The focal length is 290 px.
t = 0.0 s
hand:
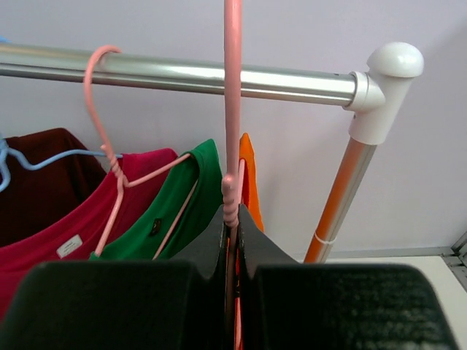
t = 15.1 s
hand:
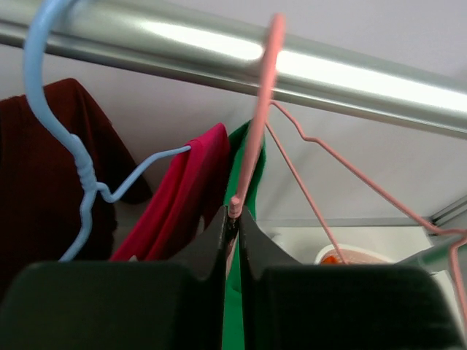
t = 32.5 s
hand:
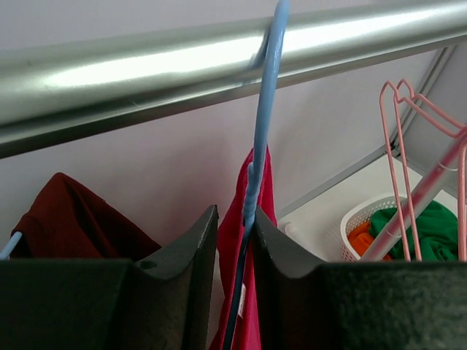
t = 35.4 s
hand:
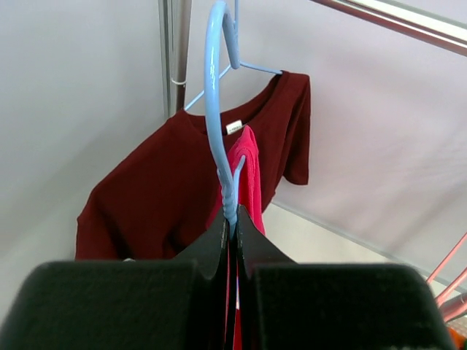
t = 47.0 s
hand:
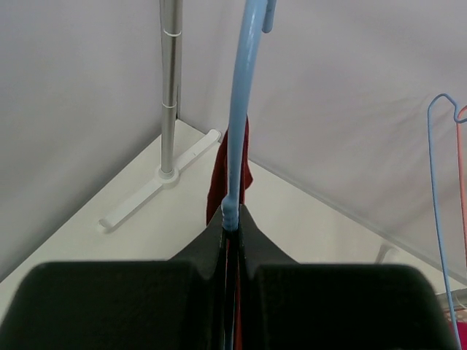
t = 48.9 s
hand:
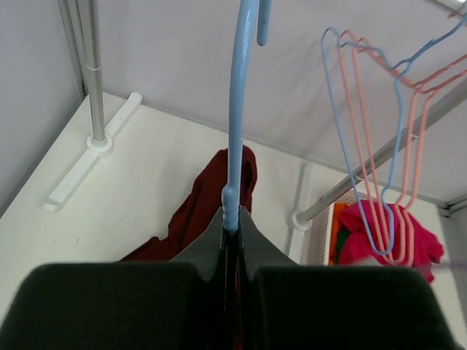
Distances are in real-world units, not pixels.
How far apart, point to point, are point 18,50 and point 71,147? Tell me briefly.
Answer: Looks like 22.6 centimetres.
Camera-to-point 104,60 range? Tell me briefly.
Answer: Approximately 69.2 centimetres.
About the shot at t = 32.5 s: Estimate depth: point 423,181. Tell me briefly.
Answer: Roughly 31.4 centimetres.
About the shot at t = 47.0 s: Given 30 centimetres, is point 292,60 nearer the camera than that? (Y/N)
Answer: N
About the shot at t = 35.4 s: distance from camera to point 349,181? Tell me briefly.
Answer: I'd estimate 63.1 centimetres.
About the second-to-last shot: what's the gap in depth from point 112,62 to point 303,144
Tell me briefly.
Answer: By about 13.5 centimetres.
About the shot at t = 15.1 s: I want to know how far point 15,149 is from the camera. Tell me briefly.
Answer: 23.5 centimetres or so.
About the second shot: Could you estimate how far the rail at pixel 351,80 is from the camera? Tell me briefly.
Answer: 8.9 centimetres, roughly.
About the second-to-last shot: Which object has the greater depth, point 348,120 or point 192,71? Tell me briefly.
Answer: Point 192,71 is more distant.
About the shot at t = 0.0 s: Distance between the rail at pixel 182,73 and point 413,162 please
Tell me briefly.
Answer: It's about 55.0 centimetres.
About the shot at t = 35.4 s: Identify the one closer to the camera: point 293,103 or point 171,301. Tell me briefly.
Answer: Point 171,301 is closest.
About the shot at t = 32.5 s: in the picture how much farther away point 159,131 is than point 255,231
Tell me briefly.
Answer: My estimate is 23.0 centimetres.
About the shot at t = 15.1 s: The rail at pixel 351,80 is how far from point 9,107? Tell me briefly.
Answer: Best guess: 25.0 centimetres.
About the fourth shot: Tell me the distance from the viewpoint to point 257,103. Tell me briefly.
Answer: It's 42.9 centimetres away.
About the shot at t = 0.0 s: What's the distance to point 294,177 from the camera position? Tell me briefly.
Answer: The depth is 56.0 centimetres.
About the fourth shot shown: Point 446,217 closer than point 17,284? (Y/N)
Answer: N
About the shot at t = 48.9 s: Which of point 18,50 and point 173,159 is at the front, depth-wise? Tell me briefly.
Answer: The nearer one is point 18,50.
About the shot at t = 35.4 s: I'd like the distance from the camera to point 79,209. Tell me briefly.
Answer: I'd estimate 56.3 centimetres.
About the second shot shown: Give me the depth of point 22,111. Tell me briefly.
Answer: 23.0 centimetres from the camera.
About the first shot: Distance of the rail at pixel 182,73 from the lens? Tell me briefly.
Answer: 17.5 centimetres, roughly.
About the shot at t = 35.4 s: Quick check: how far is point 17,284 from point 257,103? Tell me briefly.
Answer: 51.3 centimetres
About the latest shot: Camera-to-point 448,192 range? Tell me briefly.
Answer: Around 91.0 centimetres.
